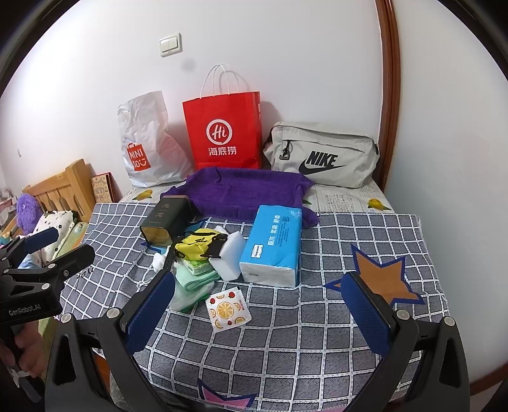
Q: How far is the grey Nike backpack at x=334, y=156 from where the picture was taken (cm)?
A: 53.3 cm
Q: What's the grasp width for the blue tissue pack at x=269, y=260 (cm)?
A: 8.8 cm
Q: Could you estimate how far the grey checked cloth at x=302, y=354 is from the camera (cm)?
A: 21.2 cm
